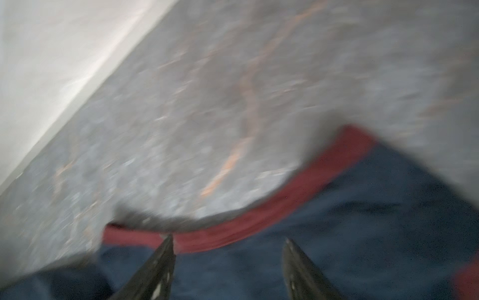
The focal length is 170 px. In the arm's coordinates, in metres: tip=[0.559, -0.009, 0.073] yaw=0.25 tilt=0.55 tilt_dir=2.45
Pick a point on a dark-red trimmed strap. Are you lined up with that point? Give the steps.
Dark-red trimmed strap: pixel (353, 144)
Spot straight below the gripper: (249, 208)
Error right in the image ≈ 0.076 m
Error up in the image ≈ 0.053 m
Image right, in the arm's axes = (cos(yaw), sin(yaw)) = (cos(0.25), sin(0.25)) = (0.969, 0.247)
Image up, in the arm's axes = (-sin(yaw), cos(yaw)) = (-0.247, 0.969)
Move = error right × image right + error up × image up = 0.076 × (0.969, 0.247) + 0.053 × (-0.247, 0.969) = (0.061, 0.070) m
Target = tip + move = (0.559, -0.009) + (0.061, 0.070) = (0.620, 0.061) m
Distance to move = √(0.061² + 0.070²) = 0.093 m
Lined up (within 0.02 m)? 0.093 ≥ 0.02, so no
